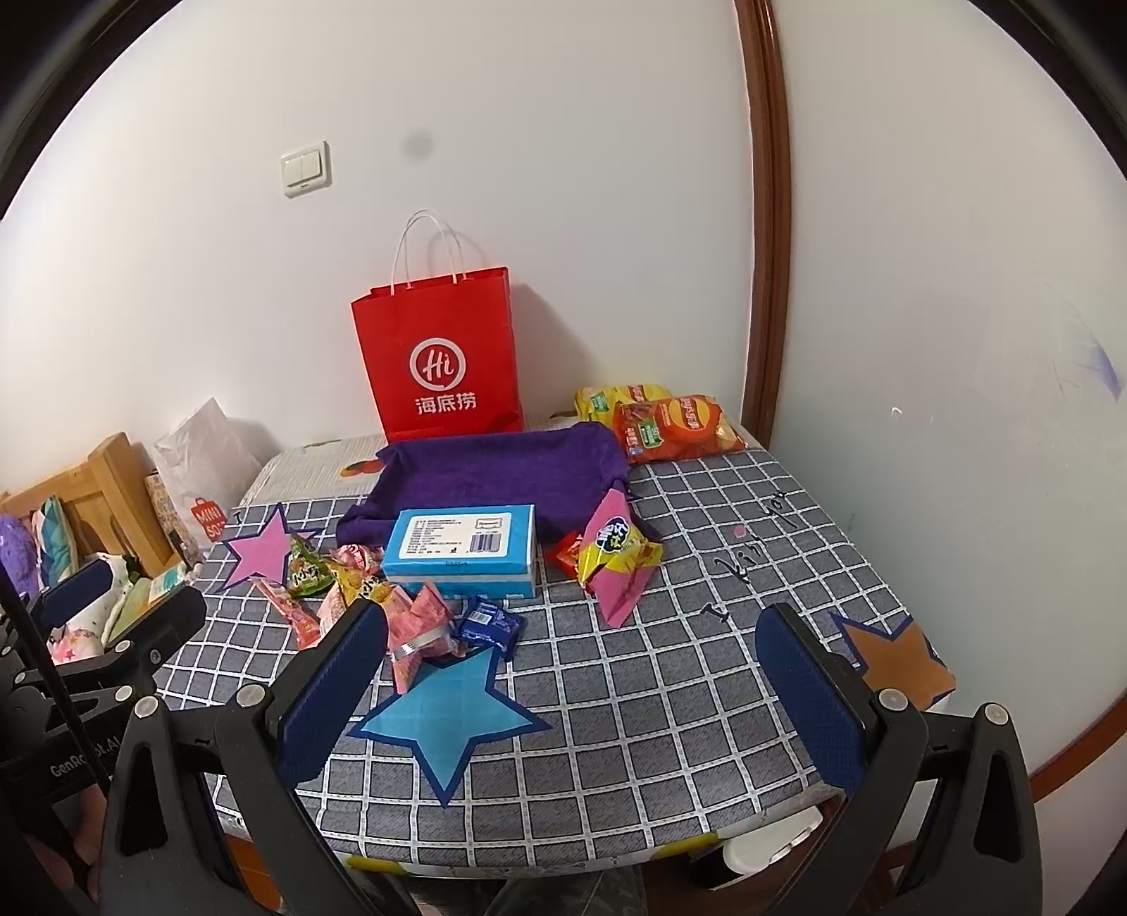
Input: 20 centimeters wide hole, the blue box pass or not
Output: yes
